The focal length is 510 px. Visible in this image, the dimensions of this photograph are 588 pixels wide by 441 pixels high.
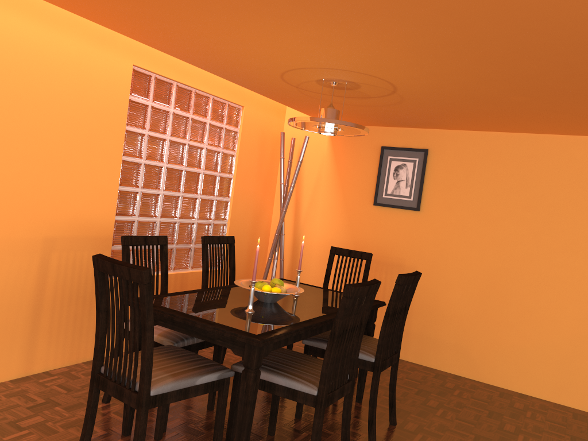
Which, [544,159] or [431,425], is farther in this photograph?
[544,159]

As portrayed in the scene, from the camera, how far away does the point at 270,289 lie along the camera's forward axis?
91.5 inches

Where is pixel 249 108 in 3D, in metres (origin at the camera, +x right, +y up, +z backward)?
(-0.34, 0.86, -3.90)

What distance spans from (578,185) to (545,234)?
37cm

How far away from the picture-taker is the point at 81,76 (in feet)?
8.66

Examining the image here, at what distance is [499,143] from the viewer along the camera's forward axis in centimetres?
348

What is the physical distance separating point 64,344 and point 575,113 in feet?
9.82

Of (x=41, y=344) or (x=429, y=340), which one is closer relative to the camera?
(x=41, y=344)

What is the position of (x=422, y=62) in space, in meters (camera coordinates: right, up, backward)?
(0.54, 0.66, -2.14)

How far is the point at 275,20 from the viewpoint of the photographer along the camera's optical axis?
1859 mm

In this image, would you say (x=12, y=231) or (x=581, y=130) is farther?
(x=581, y=130)

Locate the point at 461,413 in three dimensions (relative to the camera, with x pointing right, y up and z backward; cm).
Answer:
(95, -109, -288)

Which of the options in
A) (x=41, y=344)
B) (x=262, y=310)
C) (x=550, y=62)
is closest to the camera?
(x=550, y=62)

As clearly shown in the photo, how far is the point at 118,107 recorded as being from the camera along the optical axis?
9.38ft

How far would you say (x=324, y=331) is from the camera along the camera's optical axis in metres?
2.30

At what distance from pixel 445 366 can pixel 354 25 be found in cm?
265

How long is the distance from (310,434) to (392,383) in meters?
0.51

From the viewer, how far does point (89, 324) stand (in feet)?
9.49

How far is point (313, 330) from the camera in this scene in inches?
86.7

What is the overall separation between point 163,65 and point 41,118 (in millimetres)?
880

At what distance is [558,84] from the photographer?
2.19 metres

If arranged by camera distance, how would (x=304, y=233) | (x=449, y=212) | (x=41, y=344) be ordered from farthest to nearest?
(x=304, y=233), (x=449, y=212), (x=41, y=344)

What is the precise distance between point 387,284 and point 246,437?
222cm
